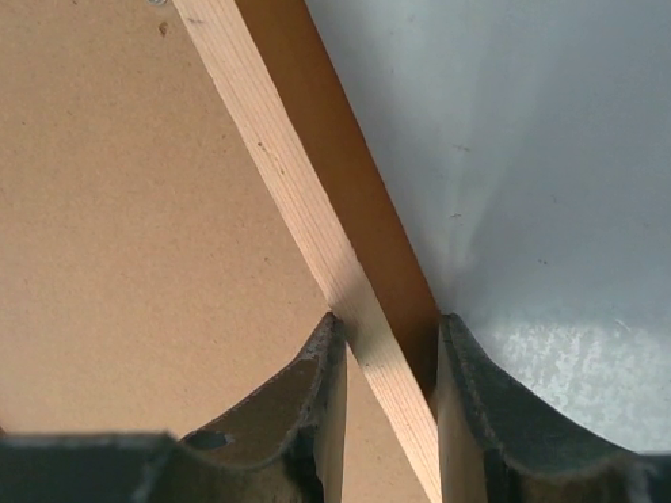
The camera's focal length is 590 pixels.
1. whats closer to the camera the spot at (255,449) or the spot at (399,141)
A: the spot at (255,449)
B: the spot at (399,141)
A
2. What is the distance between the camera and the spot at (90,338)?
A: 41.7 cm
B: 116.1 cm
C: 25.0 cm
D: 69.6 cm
C
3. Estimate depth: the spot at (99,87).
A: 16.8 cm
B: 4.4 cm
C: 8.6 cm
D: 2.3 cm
A
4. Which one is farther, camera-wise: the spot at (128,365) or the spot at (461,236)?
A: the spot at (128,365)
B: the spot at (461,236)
A
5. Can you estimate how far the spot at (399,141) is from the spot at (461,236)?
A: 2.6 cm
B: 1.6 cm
A
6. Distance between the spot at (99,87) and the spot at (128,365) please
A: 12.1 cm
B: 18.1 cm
A
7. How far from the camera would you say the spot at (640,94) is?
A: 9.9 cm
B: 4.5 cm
A
